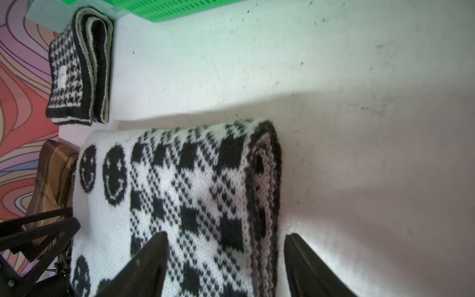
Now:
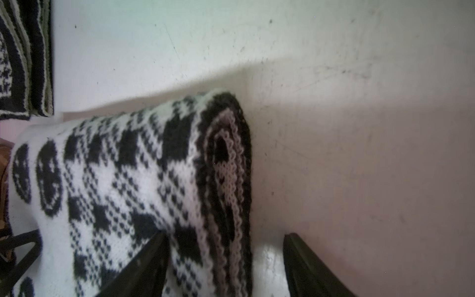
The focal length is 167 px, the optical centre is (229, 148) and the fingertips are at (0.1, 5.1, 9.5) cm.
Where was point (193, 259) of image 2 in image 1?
[235, 247]
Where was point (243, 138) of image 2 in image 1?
[275, 155]
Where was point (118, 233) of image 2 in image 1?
[170, 222]
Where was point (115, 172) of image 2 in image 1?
[175, 173]
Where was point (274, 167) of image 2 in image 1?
[300, 180]
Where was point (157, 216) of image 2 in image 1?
[202, 210]
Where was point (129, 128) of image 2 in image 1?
[188, 141]
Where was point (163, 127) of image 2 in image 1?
[219, 143]
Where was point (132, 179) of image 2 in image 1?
[187, 179]
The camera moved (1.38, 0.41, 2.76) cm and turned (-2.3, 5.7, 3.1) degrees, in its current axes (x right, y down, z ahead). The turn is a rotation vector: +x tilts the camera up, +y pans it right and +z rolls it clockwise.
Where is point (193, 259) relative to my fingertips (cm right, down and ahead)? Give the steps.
Same point in image 1: (235, 247)
Lens distortion: small
With the camera's turn undone = (235, 247) rotated by (2.3, -5.7, -3.1) degrees = (223, 238)
Shift in x = 223 - 193 = 30 px
Pixels from centre = 223 - 229 = -6 px
Depth = (focal length * move right - pixels from centre * move ahead) / shift = (167 * 1.38 - (-6) * 2.76) / 30 = (230.46 - (-16.56)) / 30 = 247.02 / 30 = 8.2 cm
Right of the camera ≈ -1.8 cm
Down from the camera ≈ 5.2 cm
From the fingertips = (right, down, depth) - fingertips = (-1.8, 5.2, 8.2) - (0.1, 5.1, 9.5) = (-1.9, 0.1, -1.3) cm
Between the fingers? yes
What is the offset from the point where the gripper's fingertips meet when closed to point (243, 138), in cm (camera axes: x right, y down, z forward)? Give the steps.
Same point in image 1: (275, 155)
Lens distortion: small
With the camera's turn undone = (275, 155) rotated by (2.3, -5.7, -3.1) degrees = (258, 146)
Shift in x = 258 - 243 = 15 px
Pixels from centre = 258 - 229 = 29 px
Depth = (focal length * move right - pixels from centre * move ahead) / shift = (167 * 1.38 - 29 * 2.76) / 15 = (230.46 - 80.04) / 15 = 150.42 / 15 = 10.0 cm
Right of the camera = (x - centre x) * depth / focal length = (243 - 229) * 10.0 / 167 = 0.8 cm
Down from the camera = (y - centre y) * depth / focal length = (138 - 148) * 10.0 / 167 = -0.6 cm
From the fingertips = (right, down, depth) - fingertips = (0.8, -0.6, 10.0) - (0.1, 5.1, 9.5) = (0.7, -5.7, 0.5) cm
Between the fingers? no
